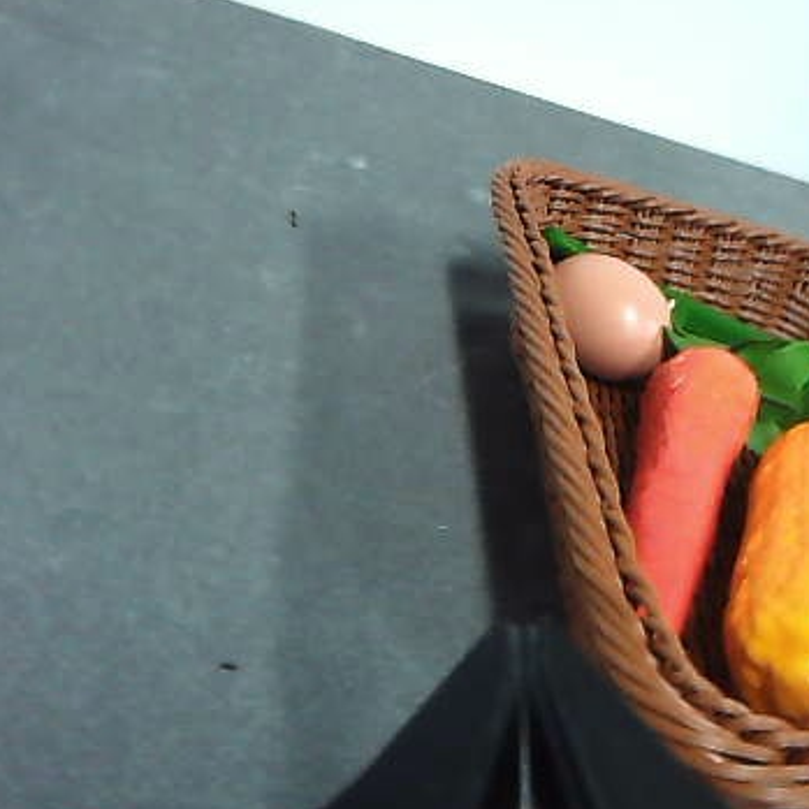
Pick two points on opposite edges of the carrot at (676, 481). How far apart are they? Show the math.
Actual size: about 2.8 cm
Edge pixels: (636, 468), (722, 497)
Size in pixels = sqrt((722 - 636)^2 + (497 - 468)^2) = 91 px
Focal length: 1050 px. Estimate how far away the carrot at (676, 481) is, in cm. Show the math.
Depth = focal length * actual size / size in pixels = 1050 * 2.8 / 91 = 32.3 cm
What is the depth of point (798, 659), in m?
0.27
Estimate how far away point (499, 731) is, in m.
0.10
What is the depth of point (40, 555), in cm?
26.6
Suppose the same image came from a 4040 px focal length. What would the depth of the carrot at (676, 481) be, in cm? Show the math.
Depth = focal length * actual size / size in pixels = 4040 * 2.8 / 91 = 124.3 cm
